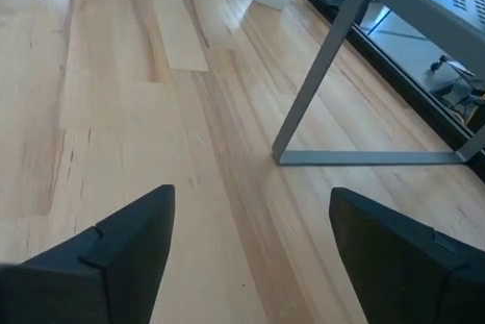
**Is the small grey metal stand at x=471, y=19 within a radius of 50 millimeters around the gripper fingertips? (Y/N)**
N

